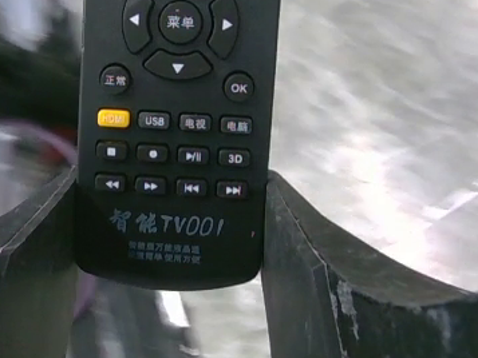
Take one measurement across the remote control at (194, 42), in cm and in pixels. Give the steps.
Real span ≈ 4.5 cm
Edge pixels: (83, 37), (277, 46)
Apparent span = √((277 − 83)² + (46 − 37)²) = 194 px
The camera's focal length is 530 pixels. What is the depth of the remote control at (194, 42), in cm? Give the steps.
Distance = focal length × real span ÷ apparent span = 530 × 4.5 ÷ 194 = 12.3 cm
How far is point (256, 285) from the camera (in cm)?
31.4
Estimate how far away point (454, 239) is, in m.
0.249
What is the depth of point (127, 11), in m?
0.119
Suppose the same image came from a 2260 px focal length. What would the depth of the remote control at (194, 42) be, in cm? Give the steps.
Distance = focal length × real span ÷ apparent span = 2260 × 4.5 ÷ 194 = 52.4 cm
